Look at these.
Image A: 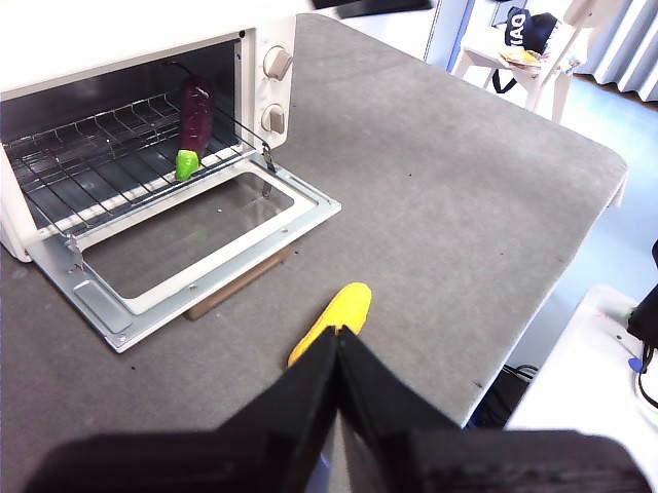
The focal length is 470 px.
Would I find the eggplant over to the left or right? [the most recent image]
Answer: Left.
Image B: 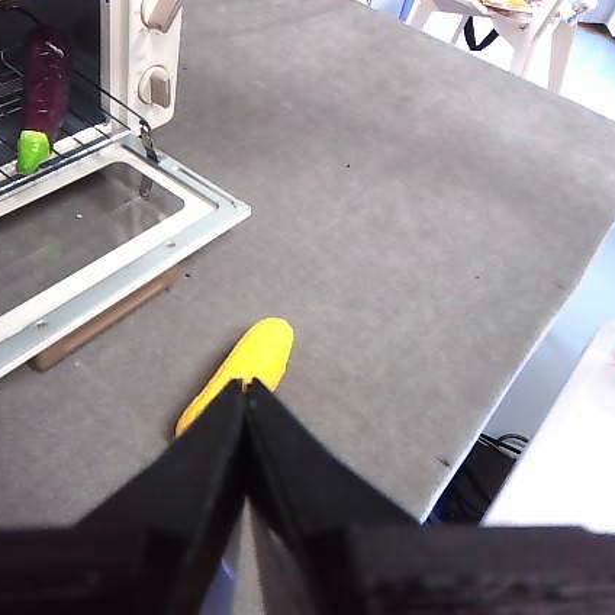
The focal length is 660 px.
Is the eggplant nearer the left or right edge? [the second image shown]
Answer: Left.
